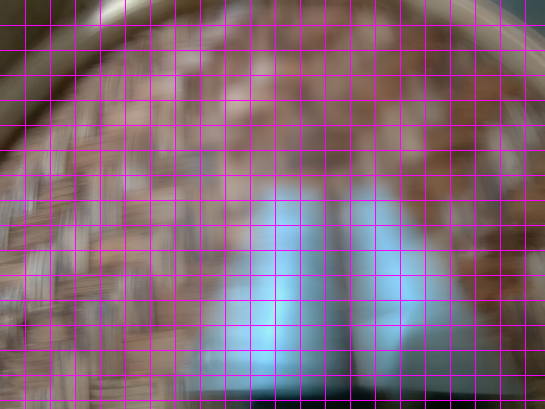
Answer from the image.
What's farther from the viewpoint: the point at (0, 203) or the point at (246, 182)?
the point at (0, 203)
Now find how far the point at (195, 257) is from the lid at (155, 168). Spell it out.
four centimetres
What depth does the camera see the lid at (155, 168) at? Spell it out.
fifteen centimetres
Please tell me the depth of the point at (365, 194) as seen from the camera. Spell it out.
thirteen centimetres
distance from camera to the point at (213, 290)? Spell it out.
thirteen centimetres
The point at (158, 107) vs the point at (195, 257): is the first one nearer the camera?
no
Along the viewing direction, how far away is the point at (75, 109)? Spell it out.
seventeen centimetres
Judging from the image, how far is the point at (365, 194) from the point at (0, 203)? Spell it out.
fifteen centimetres
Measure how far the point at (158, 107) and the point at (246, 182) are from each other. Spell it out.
five centimetres
